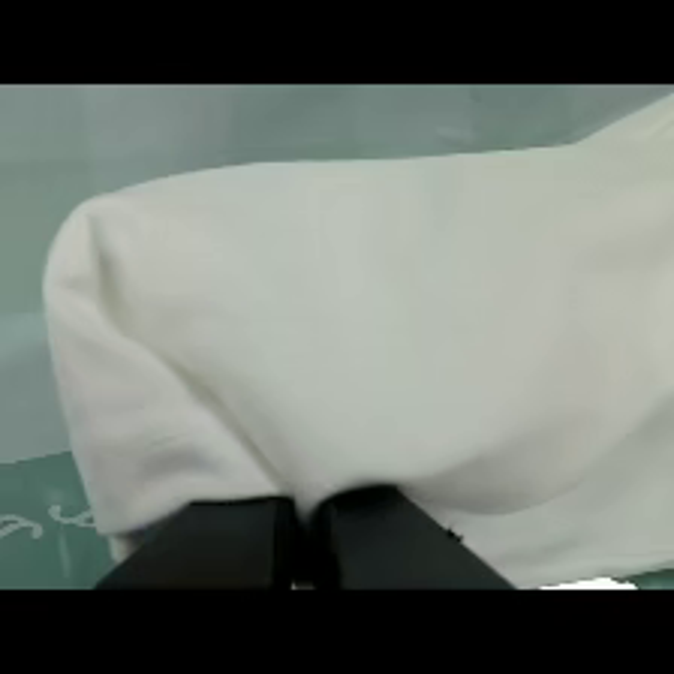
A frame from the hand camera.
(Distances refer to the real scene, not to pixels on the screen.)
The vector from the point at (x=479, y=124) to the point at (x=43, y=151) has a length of 0.136 metres.
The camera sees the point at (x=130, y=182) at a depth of 0.202 metres.
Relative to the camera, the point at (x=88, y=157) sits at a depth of 0.198 metres.
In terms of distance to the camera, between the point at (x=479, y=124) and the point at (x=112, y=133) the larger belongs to the point at (x=479, y=124).
